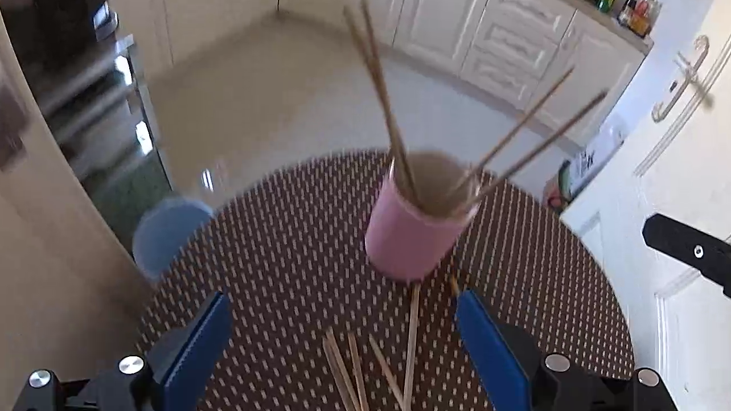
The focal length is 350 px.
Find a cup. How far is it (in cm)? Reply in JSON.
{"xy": [406, 241], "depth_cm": 29.0}
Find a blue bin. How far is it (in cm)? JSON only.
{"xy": [166, 228], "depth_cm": 87.7}
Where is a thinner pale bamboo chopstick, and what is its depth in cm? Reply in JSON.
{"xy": [385, 367], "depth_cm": 28.2}
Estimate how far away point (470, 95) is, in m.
1.78
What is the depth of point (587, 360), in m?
0.30
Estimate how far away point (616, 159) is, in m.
0.70
